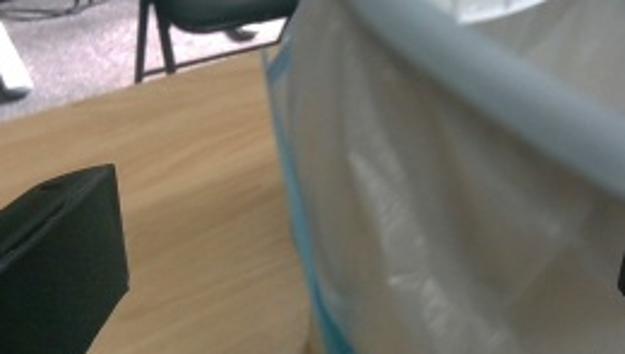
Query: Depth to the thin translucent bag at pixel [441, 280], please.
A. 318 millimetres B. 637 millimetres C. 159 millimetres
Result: C
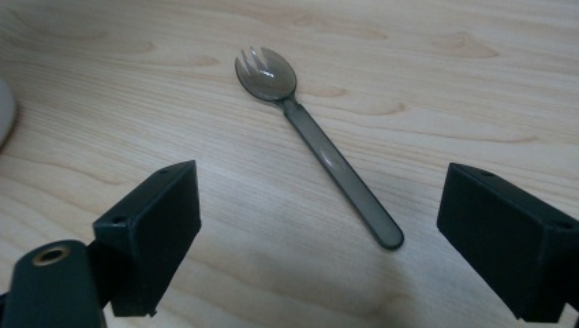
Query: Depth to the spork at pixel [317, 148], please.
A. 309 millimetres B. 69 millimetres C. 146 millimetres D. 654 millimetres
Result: C
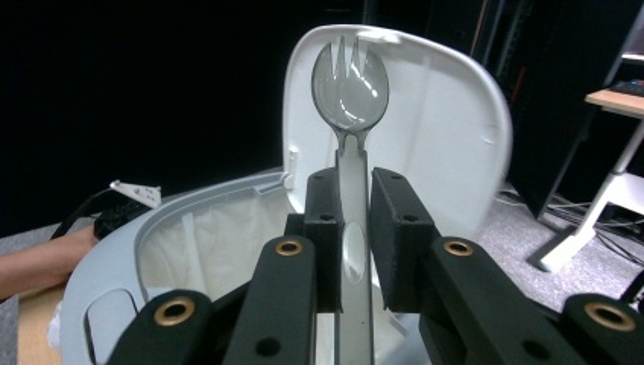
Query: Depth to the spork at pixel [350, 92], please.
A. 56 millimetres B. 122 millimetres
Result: B
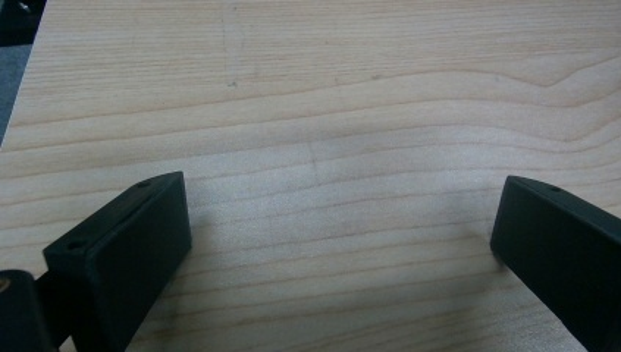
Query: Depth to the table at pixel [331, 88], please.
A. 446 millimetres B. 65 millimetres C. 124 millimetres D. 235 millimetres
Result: C
